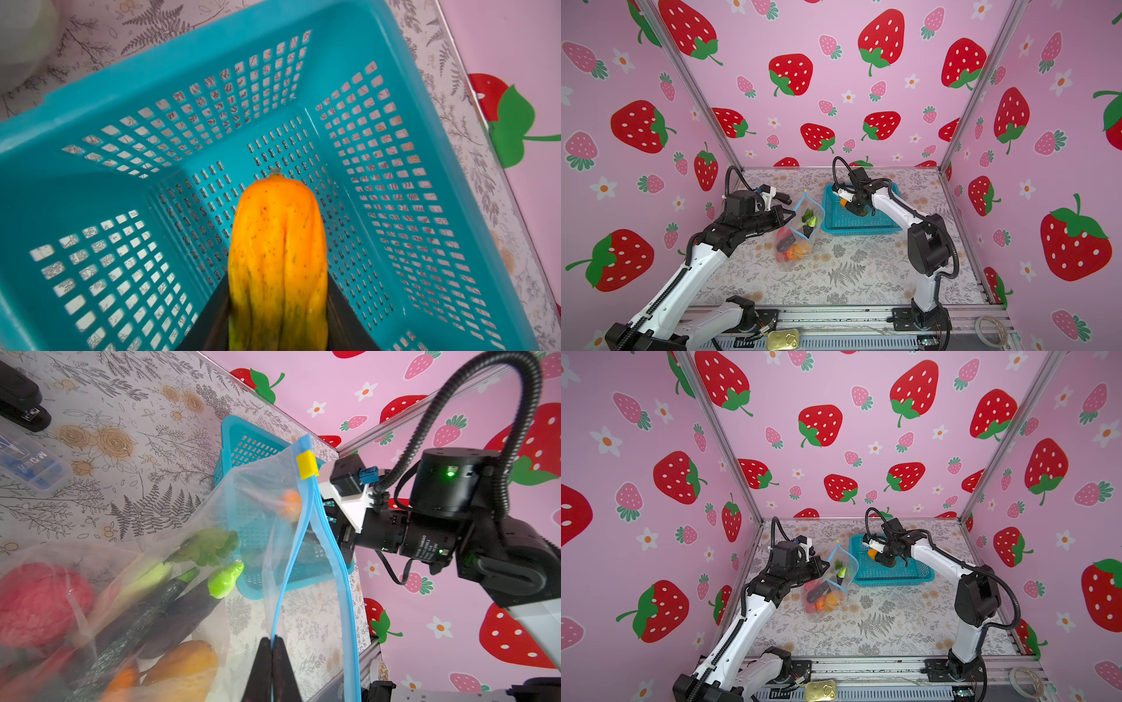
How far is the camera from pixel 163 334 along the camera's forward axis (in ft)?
0.481

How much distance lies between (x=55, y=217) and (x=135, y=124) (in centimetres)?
6.7

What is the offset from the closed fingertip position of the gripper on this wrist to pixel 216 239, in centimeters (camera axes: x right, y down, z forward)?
(-6.3, 1.7, 11.1)

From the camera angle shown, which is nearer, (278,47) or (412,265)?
(278,47)

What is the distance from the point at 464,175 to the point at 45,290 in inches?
10.26

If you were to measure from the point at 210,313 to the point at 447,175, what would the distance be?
6.74 inches

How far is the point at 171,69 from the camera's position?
0.347 feet

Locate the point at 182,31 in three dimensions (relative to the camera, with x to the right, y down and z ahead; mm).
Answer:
(-100, -137, 207)

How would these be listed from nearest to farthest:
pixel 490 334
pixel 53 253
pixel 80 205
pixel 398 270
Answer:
1. pixel 53 253
2. pixel 80 205
3. pixel 490 334
4. pixel 398 270

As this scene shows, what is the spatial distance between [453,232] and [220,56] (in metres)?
0.209

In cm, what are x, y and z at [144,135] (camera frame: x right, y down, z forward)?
(-9.0, -2.2, 13.3)

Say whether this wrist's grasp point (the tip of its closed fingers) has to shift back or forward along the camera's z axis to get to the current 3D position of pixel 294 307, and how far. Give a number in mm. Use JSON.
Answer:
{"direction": "back", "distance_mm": 25}

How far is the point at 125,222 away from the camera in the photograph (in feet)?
0.532

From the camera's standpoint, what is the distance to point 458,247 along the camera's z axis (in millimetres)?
161

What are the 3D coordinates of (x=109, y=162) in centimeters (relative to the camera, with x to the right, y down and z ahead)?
(-11.9, -0.5, 13.9)

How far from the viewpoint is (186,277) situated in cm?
19.3

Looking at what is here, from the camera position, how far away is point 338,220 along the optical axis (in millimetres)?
236

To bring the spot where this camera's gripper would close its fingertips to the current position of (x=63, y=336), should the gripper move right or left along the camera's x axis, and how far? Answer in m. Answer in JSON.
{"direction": "left", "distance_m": 0.105}

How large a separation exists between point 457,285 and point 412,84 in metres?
0.173

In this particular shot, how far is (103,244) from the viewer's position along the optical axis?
0.137 metres

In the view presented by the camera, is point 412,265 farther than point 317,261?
Yes

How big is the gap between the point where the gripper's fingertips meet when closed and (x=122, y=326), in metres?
0.110

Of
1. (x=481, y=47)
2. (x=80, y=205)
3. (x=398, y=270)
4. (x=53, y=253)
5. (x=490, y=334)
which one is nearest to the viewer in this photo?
(x=53, y=253)

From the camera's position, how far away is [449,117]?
0.276m

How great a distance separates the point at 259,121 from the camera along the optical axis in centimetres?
21.3

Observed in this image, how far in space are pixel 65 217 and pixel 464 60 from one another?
1.538ft

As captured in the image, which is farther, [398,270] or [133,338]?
[398,270]
